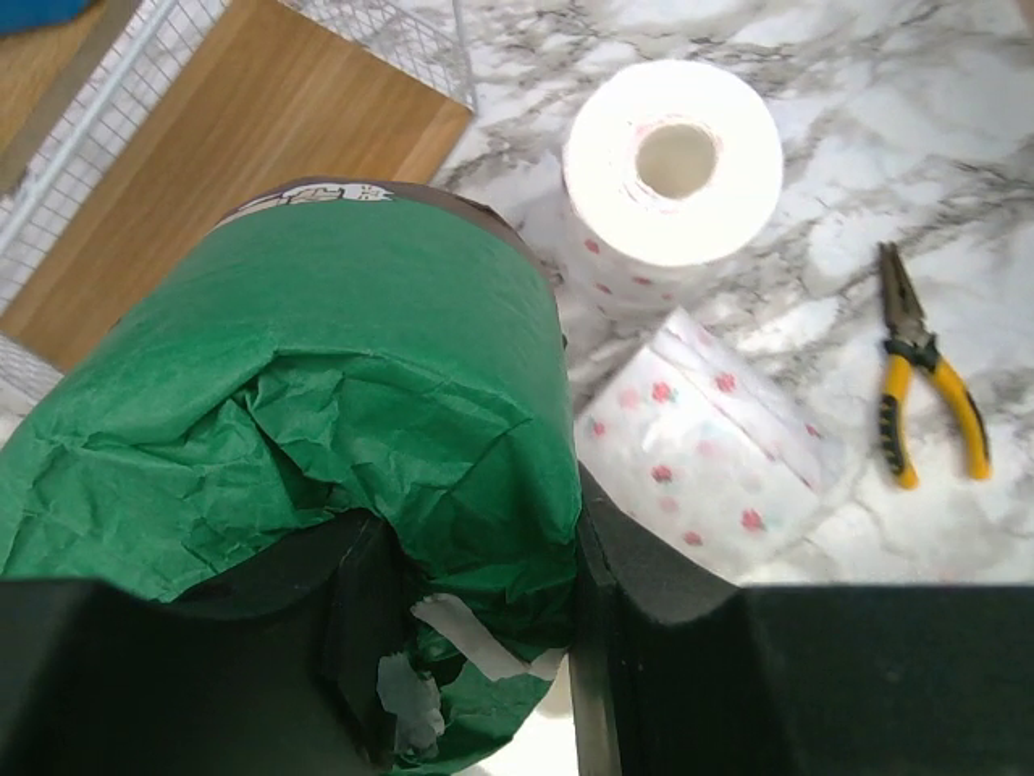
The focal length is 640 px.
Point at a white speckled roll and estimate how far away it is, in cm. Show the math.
Position in the image: (672, 152)
Opposite edges: (565, 187), (778, 191)
Size in pixels = sqrt((778 - 565)^2 + (191 - 187)^2) = 213 px
Actual size ≈ 10.6 cm
Distance = focal length * actual size / size in pixels = 640 * 10.6 / 213 = 31.8 cm
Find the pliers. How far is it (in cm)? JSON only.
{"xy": [910, 346], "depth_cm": 40.5}
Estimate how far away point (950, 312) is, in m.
0.42
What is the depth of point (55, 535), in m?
0.10
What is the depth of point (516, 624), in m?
0.12
